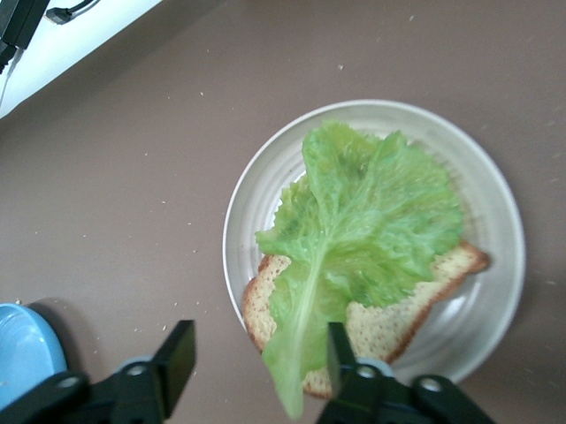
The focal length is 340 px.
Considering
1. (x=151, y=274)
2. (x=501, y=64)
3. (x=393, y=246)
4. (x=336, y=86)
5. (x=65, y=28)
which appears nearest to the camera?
(x=393, y=246)

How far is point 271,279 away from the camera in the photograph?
0.778 feet

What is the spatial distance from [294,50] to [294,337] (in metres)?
0.233

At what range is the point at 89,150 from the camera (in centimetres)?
40.3

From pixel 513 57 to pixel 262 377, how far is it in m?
0.292

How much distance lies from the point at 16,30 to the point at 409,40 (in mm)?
551

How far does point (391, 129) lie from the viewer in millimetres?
228

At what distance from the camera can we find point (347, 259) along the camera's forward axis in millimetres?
207

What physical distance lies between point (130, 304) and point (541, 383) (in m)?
0.343

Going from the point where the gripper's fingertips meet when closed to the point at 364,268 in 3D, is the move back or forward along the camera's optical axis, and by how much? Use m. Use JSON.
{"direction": "forward", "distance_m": 0.044}

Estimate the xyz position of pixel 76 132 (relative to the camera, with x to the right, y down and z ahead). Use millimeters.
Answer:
(-257, -99, 418)

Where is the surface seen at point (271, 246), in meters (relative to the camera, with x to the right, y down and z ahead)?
(-0.009, 0.022, 0.228)

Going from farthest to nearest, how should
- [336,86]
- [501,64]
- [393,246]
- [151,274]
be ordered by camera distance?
[151,274]
[336,86]
[501,64]
[393,246]

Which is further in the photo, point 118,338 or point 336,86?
point 118,338

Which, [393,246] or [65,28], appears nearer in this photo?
[393,246]

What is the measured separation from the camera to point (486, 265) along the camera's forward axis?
20.0 cm

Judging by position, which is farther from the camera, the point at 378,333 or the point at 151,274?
the point at 151,274

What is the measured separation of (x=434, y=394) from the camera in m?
0.099

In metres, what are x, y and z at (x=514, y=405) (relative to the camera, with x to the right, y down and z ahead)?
(0.136, 0.115, 0.202)

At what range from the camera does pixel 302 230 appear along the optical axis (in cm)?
22.3

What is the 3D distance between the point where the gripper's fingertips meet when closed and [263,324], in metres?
0.067

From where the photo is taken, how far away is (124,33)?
1.304 feet

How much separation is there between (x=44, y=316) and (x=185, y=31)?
14.58 inches

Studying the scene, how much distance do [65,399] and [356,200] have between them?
0.560 feet

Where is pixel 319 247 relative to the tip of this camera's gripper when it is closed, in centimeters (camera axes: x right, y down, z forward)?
(3.2, -3.9, 4.6)

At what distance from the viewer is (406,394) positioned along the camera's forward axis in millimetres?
106

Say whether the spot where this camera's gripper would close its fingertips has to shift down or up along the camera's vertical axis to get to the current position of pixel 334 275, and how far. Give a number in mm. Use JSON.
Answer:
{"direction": "up", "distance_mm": 23}
